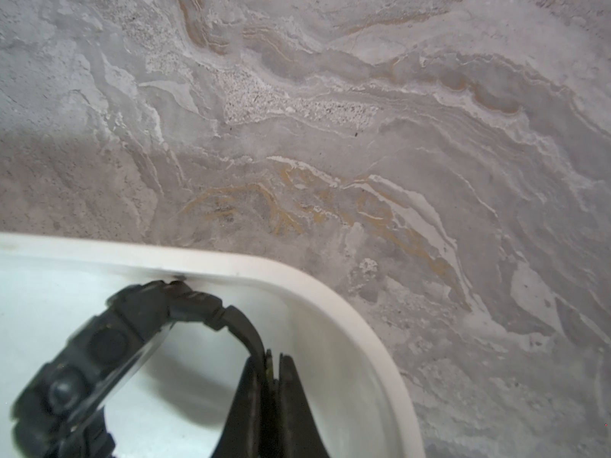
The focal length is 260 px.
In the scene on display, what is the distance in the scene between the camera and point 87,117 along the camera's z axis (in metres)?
0.131

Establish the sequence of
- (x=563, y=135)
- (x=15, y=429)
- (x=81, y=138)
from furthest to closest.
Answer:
(x=563, y=135) > (x=81, y=138) > (x=15, y=429)

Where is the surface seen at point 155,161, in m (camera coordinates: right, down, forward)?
(-0.084, -0.035, 0.133)

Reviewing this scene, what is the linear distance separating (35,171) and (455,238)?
234 mm

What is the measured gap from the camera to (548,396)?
0.148 metres

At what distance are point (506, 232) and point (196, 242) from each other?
0.558ft

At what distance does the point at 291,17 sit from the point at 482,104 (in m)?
0.127

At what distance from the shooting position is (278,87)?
151mm

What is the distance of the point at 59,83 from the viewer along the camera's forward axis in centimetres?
13.1

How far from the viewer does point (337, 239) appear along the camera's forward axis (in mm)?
142

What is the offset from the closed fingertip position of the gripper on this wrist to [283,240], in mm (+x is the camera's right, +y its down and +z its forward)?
(-1, -44, 42)

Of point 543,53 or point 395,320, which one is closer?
point 395,320

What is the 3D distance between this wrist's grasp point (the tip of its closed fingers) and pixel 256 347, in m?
0.023

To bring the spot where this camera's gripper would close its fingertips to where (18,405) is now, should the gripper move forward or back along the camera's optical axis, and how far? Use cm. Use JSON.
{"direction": "back", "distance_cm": 4.4}

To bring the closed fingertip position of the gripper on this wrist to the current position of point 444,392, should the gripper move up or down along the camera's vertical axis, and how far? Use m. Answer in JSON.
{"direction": "down", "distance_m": 0.027}

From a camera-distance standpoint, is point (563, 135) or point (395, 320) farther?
point (563, 135)

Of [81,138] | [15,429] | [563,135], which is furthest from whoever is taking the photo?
[563,135]

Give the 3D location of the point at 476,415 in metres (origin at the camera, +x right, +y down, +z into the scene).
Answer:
(0.083, 0.086, 0.141)

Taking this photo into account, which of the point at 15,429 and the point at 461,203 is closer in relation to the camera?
the point at 15,429

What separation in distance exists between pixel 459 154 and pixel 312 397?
0.146 meters

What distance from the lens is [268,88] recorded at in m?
0.150

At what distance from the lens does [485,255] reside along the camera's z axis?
0.154 meters

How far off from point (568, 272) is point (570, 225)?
2.5 cm

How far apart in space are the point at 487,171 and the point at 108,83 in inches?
8.90

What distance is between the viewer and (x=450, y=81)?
169 millimetres

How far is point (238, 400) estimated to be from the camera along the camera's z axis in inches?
2.76

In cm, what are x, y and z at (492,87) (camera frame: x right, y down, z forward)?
(11.2, -8.1, 17.2)
